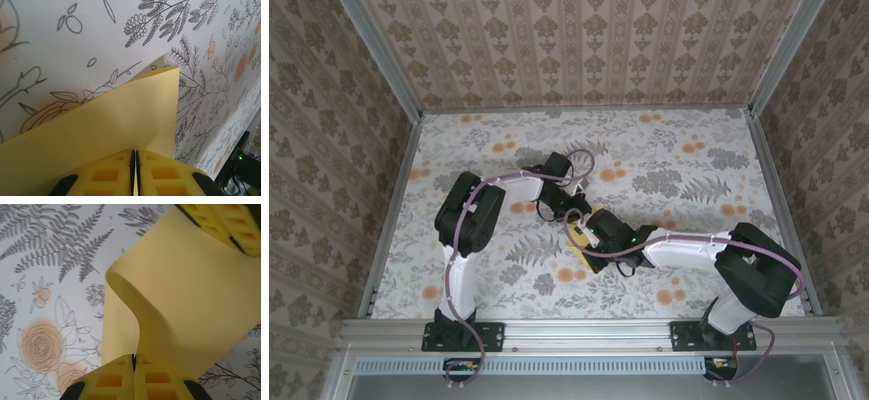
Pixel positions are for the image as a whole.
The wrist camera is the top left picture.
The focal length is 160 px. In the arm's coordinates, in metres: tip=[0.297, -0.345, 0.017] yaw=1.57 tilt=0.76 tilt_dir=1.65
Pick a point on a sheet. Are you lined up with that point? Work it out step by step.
Sheet: pixel (122, 109)
Spot straight below the gripper: (132, 154)
Gap right in the picture ≈ -0.009 m
Gap up in the picture ≈ 0.034 m
Picture right, in the arm's axes = (cos(yaw), sin(yaw)) = (cos(1.57), sin(1.57)) = (0.001, 1.000)
Picture up, in the arm's axes = (-sin(yaw), cos(yaw)) = (-1.000, 0.001)
Move = gap right · picture right + gap up · picture up = -0.009 · (0.001, 1.000) + 0.034 · (-1.000, 0.001) = (-0.034, -0.009) m
New position = tip + move = (0.297, -0.345) + (-0.034, -0.009) = (0.263, -0.354) m
Length of the move = √((-0.034)² + (-0.009)²) = 0.035 m
Lined up (within 0.02 m)? 0.035 ≥ 0.02, so no
